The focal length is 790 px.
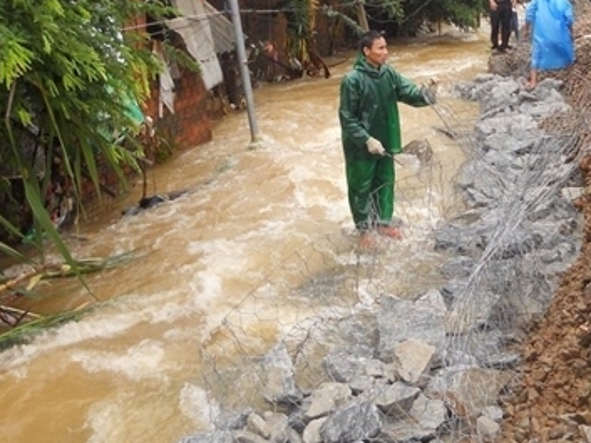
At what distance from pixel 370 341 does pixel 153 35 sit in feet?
19.6

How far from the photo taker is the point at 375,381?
13.3ft

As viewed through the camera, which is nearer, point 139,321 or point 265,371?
point 265,371

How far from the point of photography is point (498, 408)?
140 inches

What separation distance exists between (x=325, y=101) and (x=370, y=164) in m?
7.69

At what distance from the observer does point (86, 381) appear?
5067mm

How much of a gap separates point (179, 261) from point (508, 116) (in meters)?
5.23

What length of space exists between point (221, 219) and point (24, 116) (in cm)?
309

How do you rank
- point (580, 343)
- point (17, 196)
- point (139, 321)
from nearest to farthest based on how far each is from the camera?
point (580, 343), point (139, 321), point (17, 196)

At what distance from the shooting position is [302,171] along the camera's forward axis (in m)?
9.56

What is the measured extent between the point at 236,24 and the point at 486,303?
7223mm

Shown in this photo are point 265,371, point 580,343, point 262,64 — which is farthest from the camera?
point 262,64

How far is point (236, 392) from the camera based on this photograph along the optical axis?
4.55 meters

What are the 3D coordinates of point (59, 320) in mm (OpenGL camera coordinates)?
(-1681, -712, -5834)

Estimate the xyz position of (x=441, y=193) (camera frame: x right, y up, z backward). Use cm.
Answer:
(146, 28, -786)

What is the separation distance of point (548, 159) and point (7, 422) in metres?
5.05

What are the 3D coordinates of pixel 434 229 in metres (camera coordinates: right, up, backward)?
(1.19, -0.07, -6.72)

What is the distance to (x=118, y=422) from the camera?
4.59 metres

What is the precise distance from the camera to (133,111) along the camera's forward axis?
7502mm

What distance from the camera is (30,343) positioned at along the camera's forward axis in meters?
5.57

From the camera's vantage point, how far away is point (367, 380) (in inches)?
162

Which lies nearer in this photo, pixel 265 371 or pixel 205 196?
pixel 265 371

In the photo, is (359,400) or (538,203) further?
(538,203)
